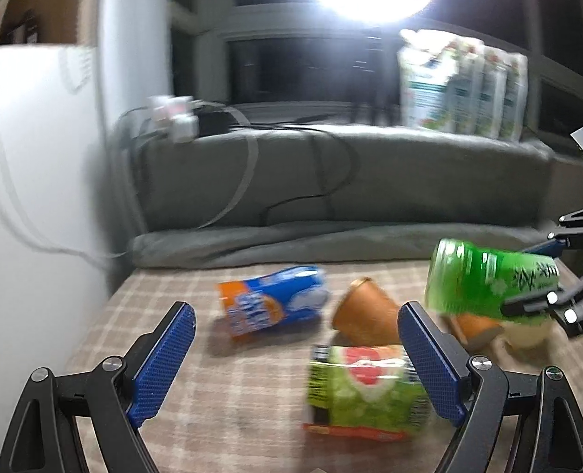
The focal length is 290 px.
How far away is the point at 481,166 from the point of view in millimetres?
415

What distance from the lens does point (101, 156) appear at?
404 mm

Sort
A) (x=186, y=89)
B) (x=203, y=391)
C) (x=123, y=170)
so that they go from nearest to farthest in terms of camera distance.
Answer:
1. (x=203, y=391)
2. (x=123, y=170)
3. (x=186, y=89)

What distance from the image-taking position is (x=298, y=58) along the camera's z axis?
3.324 feet

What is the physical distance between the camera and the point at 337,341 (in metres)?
0.311

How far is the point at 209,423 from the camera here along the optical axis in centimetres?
21.7

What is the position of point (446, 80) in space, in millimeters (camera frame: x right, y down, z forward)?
(304, -305, 442)

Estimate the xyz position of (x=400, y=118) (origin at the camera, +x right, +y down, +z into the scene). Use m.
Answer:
(0.245, -0.265, 0.569)

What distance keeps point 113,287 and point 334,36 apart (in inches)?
44.71

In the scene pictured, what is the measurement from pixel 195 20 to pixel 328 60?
56.3 cm

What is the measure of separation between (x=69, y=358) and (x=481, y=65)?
934 millimetres

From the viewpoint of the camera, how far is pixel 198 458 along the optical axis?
183 mm

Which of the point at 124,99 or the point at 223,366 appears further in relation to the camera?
the point at 124,99

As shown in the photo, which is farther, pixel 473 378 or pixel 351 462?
pixel 351 462

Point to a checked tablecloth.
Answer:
(219, 410)

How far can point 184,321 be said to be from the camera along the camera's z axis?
10.4 cm

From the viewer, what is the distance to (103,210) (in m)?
0.423

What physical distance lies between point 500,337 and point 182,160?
52.7 cm
